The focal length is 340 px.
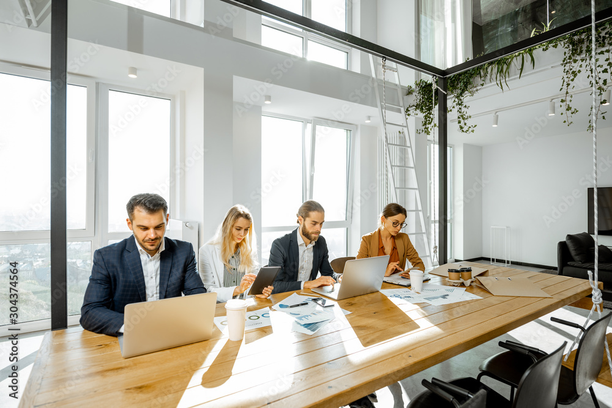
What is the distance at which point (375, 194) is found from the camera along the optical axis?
19.8 feet

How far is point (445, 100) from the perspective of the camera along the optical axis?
3.10m

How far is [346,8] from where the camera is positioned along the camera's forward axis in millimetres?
5523

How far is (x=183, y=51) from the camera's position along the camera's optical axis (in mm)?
3295

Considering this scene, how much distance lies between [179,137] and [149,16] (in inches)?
53.3

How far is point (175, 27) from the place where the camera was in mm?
3244

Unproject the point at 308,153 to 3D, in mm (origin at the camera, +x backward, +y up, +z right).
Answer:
(-5359, 783, 43)

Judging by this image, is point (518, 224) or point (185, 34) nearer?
point (185, 34)

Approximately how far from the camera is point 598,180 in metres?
6.14

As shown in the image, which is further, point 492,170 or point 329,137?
point 492,170

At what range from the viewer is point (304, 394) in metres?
0.98

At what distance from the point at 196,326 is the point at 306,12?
16.4 feet

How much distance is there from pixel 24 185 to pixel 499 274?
4.46 meters

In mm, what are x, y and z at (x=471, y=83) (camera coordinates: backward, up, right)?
(-4035, 1417, 1945)

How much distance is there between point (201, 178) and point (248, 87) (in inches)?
47.8

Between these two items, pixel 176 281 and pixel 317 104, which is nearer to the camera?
pixel 176 281

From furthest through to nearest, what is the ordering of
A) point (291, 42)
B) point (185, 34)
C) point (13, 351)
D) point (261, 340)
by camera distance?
point (291, 42) > point (185, 34) > point (13, 351) > point (261, 340)

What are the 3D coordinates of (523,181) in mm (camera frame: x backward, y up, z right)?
(-7129, 470, 4517)

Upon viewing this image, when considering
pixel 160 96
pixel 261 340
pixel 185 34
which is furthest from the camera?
pixel 160 96

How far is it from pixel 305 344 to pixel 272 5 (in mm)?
1852

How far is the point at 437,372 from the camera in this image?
8.82 feet

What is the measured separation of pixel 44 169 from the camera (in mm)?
3574

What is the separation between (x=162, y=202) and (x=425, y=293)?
1.60 metres
